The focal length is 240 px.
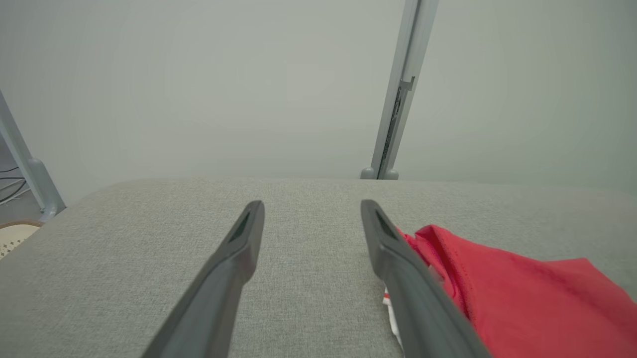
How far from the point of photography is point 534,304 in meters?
0.17

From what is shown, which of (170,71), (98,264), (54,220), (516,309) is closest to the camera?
(516,309)

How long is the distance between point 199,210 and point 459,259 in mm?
285

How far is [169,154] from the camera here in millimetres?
682

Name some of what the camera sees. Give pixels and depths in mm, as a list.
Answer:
- garment (523,298): 169 mm

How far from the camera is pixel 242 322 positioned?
182 millimetres

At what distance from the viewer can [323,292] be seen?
0.685ft

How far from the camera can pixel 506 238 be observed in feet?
0.95

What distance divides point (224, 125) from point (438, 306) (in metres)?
0.69

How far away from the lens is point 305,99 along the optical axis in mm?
636

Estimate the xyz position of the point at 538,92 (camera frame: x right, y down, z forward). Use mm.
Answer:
(609, -272, 649)

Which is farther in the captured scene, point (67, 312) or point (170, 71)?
point (170, 71)

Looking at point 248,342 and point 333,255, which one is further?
point 333,255

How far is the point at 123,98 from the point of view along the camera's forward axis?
594 mm

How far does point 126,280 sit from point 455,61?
76.7 centimetres

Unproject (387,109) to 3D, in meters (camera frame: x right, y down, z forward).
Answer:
(0.188, -0.223, 0.668)

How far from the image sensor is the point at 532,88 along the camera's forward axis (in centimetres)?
64.3

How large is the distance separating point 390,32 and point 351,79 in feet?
0.46
